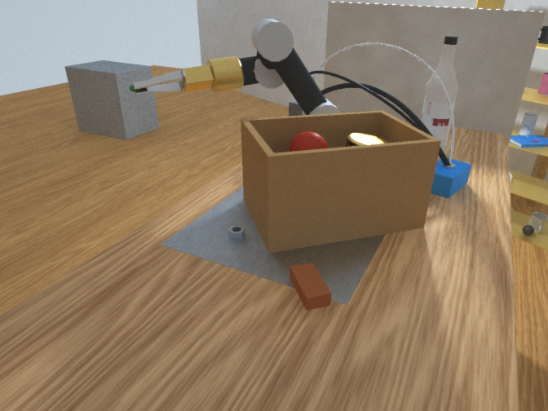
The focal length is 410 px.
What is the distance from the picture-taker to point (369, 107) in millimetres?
1437

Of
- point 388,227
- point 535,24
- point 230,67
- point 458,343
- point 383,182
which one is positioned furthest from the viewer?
point 535,24

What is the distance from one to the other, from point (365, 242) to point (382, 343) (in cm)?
23.3

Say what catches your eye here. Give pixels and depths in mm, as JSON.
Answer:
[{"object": "bottle", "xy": [435, 95], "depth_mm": 993}, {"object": "nut", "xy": [236, 232], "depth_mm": 717}, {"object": "block", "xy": [310, 286], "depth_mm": 575}]

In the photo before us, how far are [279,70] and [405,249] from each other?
0.460 meters

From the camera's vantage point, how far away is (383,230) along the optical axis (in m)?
0.732

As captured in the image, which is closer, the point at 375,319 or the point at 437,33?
the point at 375,319

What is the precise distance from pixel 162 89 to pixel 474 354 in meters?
0.766

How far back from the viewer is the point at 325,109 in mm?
911

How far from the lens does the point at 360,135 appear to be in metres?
0.782

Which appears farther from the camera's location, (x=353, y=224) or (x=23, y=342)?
(x=353, y=224)

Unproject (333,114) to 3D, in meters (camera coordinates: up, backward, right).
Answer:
(0.180, -0.815, 0.120)

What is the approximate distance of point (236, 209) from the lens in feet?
2.697

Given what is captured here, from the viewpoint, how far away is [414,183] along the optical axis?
0.704 metres

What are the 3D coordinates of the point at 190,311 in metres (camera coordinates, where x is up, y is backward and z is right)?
(-0.143, -0.564, -0.112)

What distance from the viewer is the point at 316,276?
1.955 feet

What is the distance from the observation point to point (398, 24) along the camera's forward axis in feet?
4.220

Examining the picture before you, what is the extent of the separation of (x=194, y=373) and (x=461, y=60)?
1.205 metres
